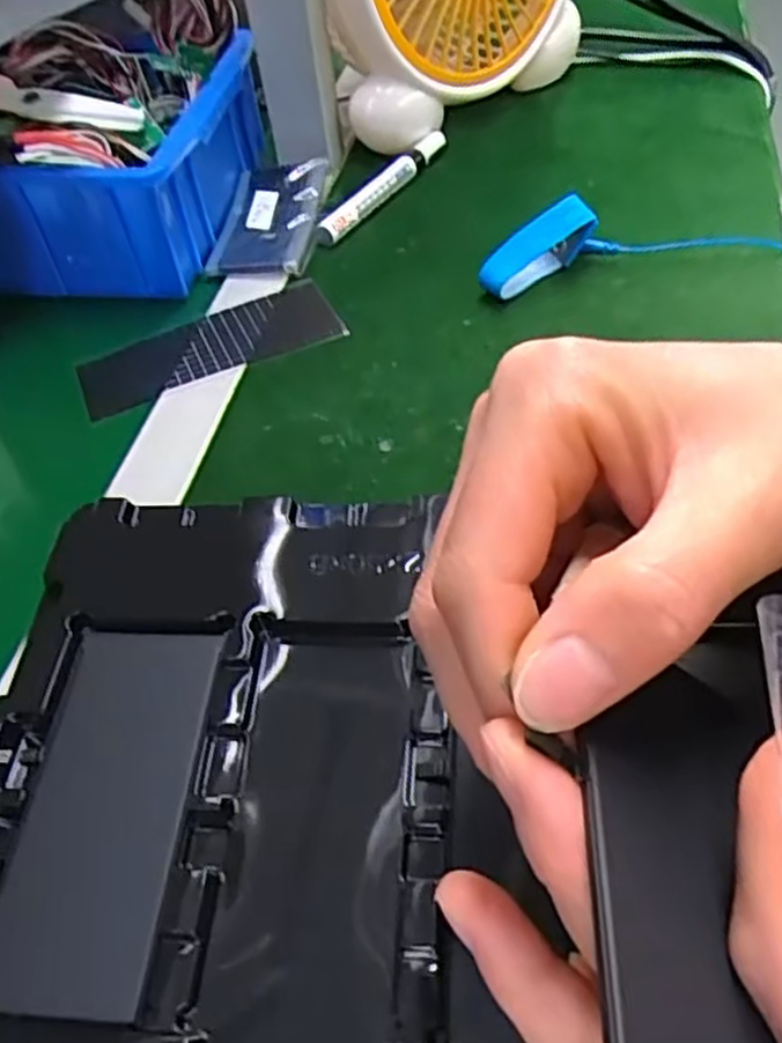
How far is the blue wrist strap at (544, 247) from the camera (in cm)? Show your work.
Edges: (483, 289), (593, 211)
Real span parallel to the image plane ≈ 7.6 cm
Span in pixels = √((593 − 483)² + (289 − 211)²) = 135 px
Focal length ≈ 810 px
Depth = focal length × real span / span in pixels = 810 × 7.6 / 135 = 45.6 cm
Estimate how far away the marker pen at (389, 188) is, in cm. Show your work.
Edges: (317, 241), (445, 134)
Real span parallel to the image plane ≈ 11.1 cm
Span in pixels = √((445 − 317)² + (241 − 134)²) = 167 px
Depth = focal length × real span / span in pixels = 810 × 11.1 / 167 = 53.8 cm
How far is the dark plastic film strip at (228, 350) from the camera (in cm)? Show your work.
Edges: (82, 391), (330, 305)
Real span parallel to the image plane ≈ 14.8 cm
Span in pixels = √((330 − 82)² + (391 − 305)²) = 262 px
Depth = focal length × real span / span in pixels = 810 × 14.8 / 262 = 45.8 cm
